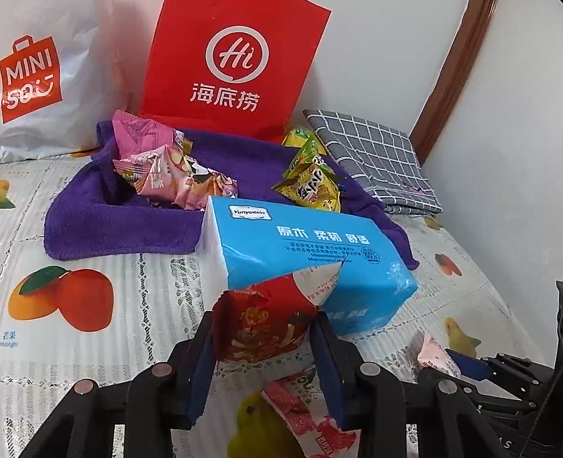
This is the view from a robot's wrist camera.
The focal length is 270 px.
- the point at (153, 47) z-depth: 25.1 centimetres
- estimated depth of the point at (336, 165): 42.4 centimetres
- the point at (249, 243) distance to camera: 15.2 centimetres
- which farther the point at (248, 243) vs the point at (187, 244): The point at (187, 244)
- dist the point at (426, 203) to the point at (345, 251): 43.6 centimetres
